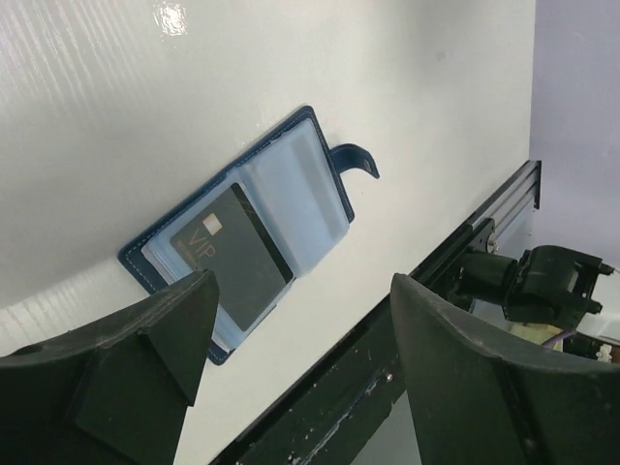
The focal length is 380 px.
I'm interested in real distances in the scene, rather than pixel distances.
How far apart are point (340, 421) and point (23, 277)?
0.995 feet

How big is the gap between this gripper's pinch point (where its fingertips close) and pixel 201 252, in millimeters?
91

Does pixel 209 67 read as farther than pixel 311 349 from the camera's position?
No

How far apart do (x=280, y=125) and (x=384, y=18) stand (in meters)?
0.142

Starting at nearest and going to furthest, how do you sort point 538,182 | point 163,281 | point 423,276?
point 163,281 < point 423,276 < point 538,182

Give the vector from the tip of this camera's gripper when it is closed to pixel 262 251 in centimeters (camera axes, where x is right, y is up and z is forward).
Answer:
(-2.8, 0.6, 10.0)

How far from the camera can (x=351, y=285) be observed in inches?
13.51

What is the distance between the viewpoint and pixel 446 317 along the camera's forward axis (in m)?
0.095

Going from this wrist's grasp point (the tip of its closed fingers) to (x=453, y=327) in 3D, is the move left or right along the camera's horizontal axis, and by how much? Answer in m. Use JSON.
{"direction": "right", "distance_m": 0.038}

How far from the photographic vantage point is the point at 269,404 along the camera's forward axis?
11.69 inches

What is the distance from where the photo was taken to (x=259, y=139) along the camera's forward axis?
243mm

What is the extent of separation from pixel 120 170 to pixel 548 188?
72.5 centimetres

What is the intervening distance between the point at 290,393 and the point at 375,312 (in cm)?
12.1

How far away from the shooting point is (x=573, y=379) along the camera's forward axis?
0.043 metres

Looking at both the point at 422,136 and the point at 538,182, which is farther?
the point at 538,182

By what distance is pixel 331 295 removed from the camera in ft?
1.071

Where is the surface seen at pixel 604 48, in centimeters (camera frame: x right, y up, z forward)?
(42.4, 27.0, 53.6)

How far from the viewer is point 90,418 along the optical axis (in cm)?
6.7

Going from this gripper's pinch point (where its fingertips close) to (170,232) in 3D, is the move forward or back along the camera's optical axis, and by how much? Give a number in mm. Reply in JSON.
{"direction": "forward", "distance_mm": 55}

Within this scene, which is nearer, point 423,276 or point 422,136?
point 422,136

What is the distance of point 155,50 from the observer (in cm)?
18.9

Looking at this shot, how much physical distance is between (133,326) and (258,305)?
17.0 cm

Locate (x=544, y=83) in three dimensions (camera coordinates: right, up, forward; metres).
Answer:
(0.380, 0.247, 0.604)

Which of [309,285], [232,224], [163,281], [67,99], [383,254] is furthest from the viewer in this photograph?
[383,254]

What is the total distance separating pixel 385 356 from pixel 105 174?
1.086 feet

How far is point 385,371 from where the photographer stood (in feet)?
1.350

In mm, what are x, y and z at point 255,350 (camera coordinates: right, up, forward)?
(-41, -84, 275)
